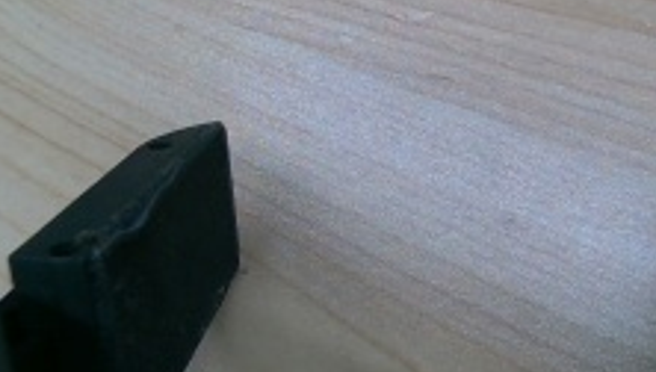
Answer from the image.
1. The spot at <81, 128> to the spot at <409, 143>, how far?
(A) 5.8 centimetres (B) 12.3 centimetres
A
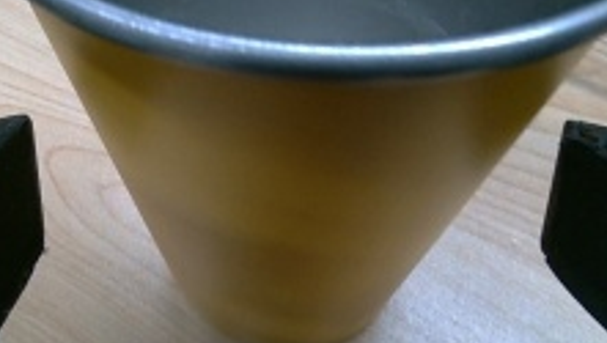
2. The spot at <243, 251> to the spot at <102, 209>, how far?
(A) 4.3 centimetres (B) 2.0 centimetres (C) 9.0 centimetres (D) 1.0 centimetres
C
